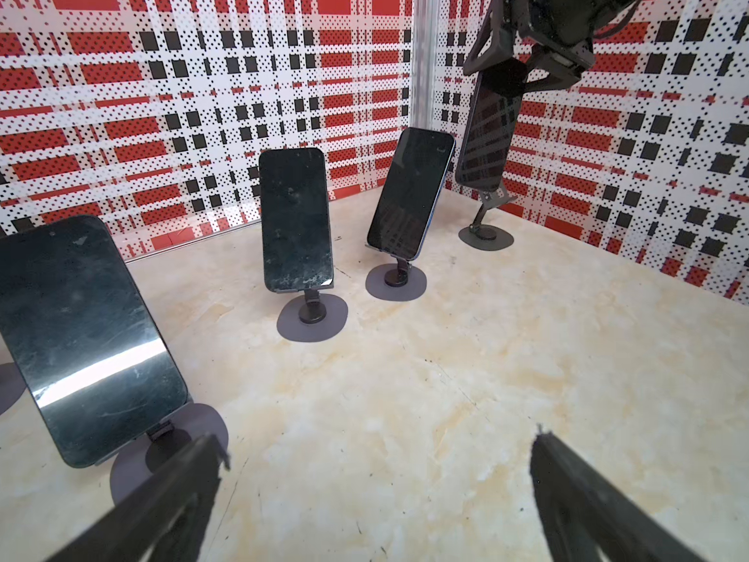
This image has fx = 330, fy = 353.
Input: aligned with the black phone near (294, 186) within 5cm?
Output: no
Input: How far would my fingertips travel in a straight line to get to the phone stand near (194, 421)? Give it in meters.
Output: I'd put it at 0.261m.
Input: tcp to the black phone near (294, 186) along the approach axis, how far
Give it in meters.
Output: Roughly 0.293m ahead of the tips.
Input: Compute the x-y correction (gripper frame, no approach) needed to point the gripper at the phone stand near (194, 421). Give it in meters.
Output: Move the gripper 0.156m to the left and 0.154m down.
